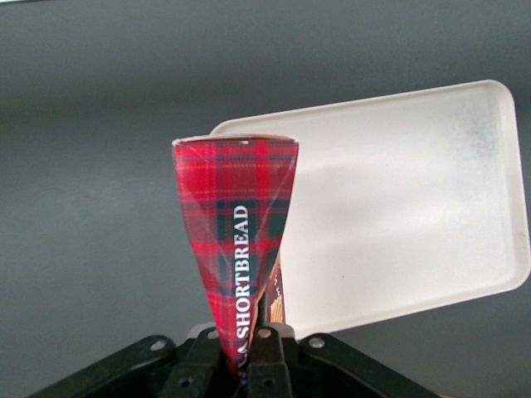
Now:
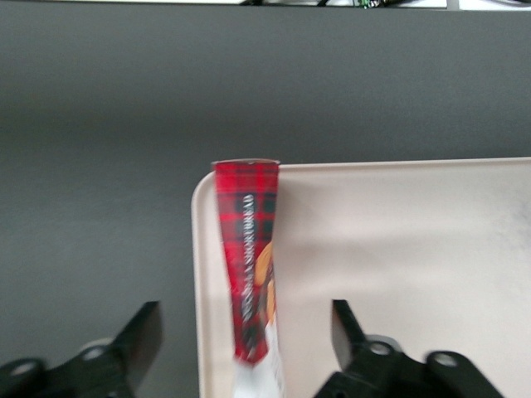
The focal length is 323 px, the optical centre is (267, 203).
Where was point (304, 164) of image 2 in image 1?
[290, 110]
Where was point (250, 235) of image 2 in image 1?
moved
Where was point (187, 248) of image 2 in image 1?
hidden
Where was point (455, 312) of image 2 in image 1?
[423, 215]
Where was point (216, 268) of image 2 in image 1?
hidden
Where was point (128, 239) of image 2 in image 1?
[158, 188]
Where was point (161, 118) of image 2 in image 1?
[168, 87]
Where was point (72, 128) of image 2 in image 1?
[98, 105]
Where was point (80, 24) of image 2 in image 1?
[87, 14]
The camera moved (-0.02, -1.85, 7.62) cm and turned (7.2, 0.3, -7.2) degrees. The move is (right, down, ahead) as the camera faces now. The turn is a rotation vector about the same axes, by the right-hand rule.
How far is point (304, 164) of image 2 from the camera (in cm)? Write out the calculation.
Match in image 1: (290, 110)
Lens distortion: small
Corrected for the turn = (290, 110) rotated by (-7.2, -0.3, 7.2) degrees = (296, 156)
Shift in x = 296 - 304 = -8 px, too small to triangulate
Estimated depth ~ 29.8 cm
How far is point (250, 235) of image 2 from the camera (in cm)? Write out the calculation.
Match in image 1: it moved, so can't triangulate
Estimated depth ~ 18.3 cm
